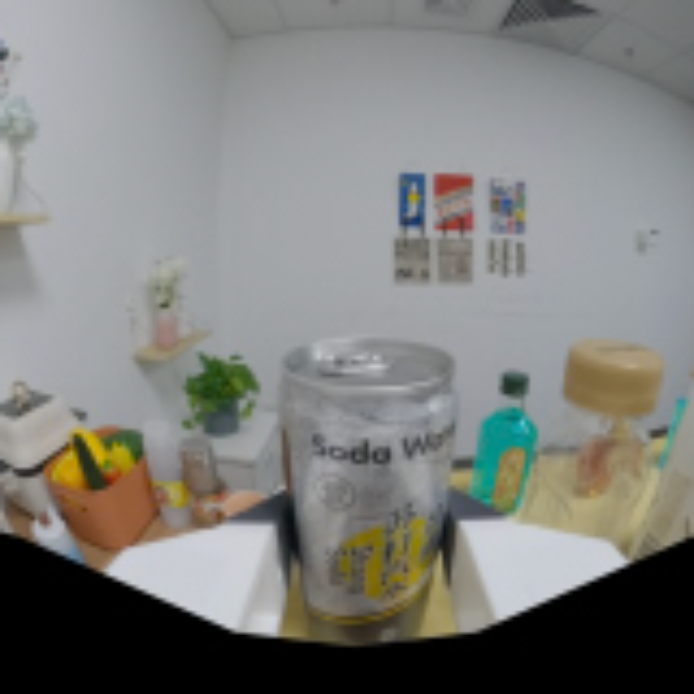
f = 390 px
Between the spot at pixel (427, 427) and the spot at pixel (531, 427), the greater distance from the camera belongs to the spot at pixel (531, 427).
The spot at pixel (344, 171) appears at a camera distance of 1.75 metres.
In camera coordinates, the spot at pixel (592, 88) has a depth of 1.51 metres.
